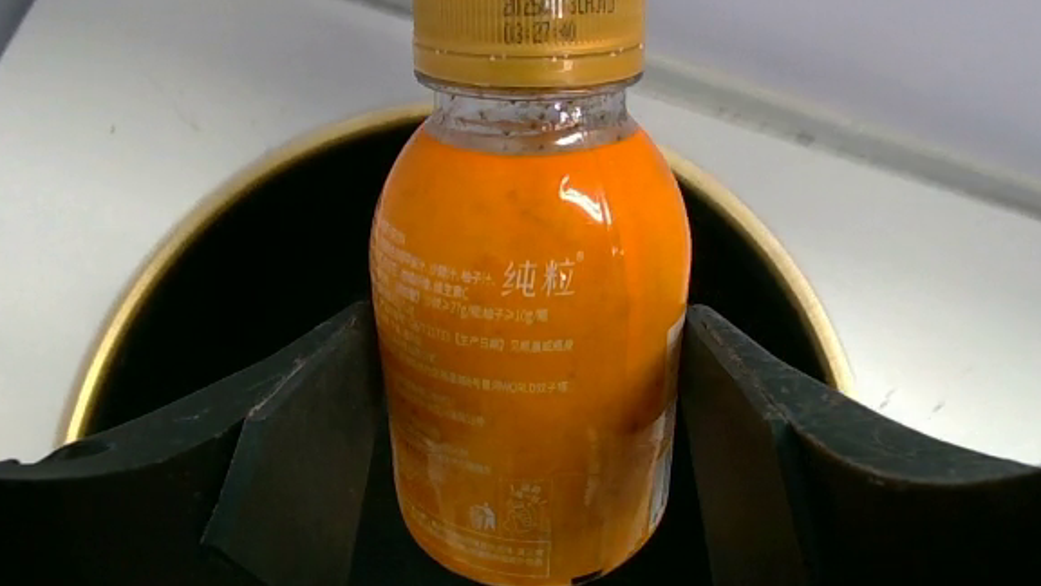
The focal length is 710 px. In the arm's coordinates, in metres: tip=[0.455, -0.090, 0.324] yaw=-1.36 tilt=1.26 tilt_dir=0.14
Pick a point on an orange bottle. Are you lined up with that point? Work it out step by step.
Orange bottle: at (532, 241)
Where the gripper would land if it went straight down: (532, 318)
Gap right in the picture: about -0.007 m
Gap up in the picture: about 0.000 m
Picture right, in the arm's axes = (cos(yaw), sin(yaw)) = (cos(-1.36), sin(-1.36)) = (0.209, -0.978)
Picture up, in the arm's axes = (-sin(yaw), cos(yaw)) = (0.978, 0.209)
Move = gap right * picture right + gap up * picture up = -0.007 * (0.209, -0.978) + 0.000 * (0.978, 0.209) = (-0.001, 0.007) m
New position = tip + move = (0.455, -0.090) + (-0.001, 0.007) = (0.454, -0.083) m
Length of the move = sqrt((-0.001)^2 + 0.007^2) = 0.007 m
Lined up (within 0.02 m)? 0.007 < 0.02, so yes
